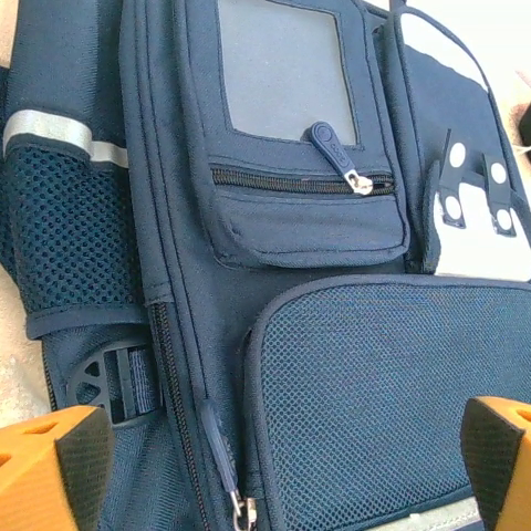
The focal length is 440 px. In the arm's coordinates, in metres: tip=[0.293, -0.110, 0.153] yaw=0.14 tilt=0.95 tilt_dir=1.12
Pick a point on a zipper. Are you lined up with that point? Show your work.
Zipper: pixel (158, 315)
Where the gripper would land, going straight down: (134, 410)
Gap right in the image ≈ 0.001 m
Gap up in the image ≈ 0.035 m
Image right, in the arm's axes = (cos(yaw), sin(yaw)) = (cos(0.14), sin(0.14)) = (0.990, 0.140)
Image up, in the arm's axes = (-sin(yaw), cos(yaw)) = (-0.140, 0.990)
Move = gap right × image right + gap up × image up = 0.001 × (0.990, 0.140) + 0.035 × (-0.140, 0.990) = (-0.004, 0.035) m
Goal = tip + move = (0.293, -0.110) + (-0.004, 0.035) = (0.289, -0.075) m
Distance to move = √((-0.004)² + 0.035²) = 0.035 m
Lined up (within 0.02 m)? 0.035 ≥ 0.02, so no
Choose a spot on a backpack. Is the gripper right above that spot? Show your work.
Backpack: pixel (252, 282)
Where the gripper would land, going straight down: (134, 410)
Gap right in the image ≈ 0.038 m
Gap up in the image ≈ 0.052 m
Image right, in the arm's axes = (cos(yaw), sin(yaw)) = (cos(0.14), sin(0.14)) = (0.990, 0.140)
Image up, in the arm's axes = (-sin(yaw), cos(yaw)) = (-0.140, 0.990)
Move = gap right × image right + gap up × image up = 0.038 × (0.990, 0.140) + 0.052 × (-0.140, 0.990) = (0.030, 0.057) m
Goal = tip + move = (0.293, -0.110) + (0.030, 0.057) = (0.323, -0.053) m
Distance to move = √(0.030² + 0.057²) = 0.064 m
Lined up (within 0.02 m)? 0.064 ≥ 0.02, so no
